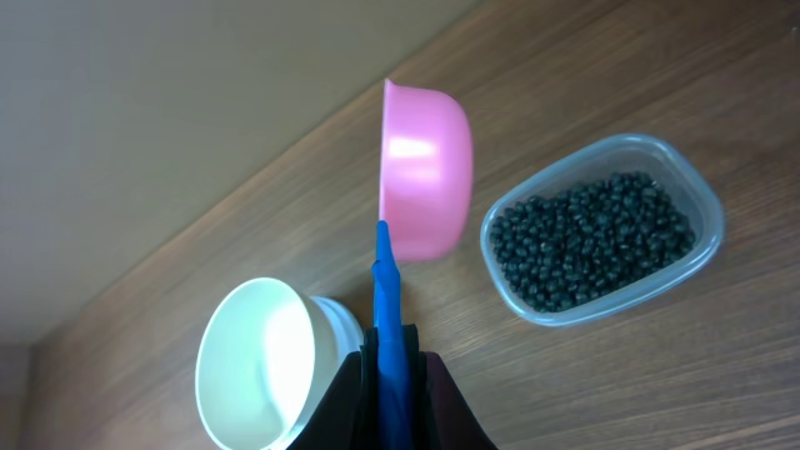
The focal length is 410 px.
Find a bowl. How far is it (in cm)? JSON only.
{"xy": [626, 151], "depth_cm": 31.3}
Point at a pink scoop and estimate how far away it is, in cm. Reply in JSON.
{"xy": [426, 149], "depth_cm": 15.9}
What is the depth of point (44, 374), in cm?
82.1
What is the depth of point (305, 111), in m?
0.584
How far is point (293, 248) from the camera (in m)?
0.560
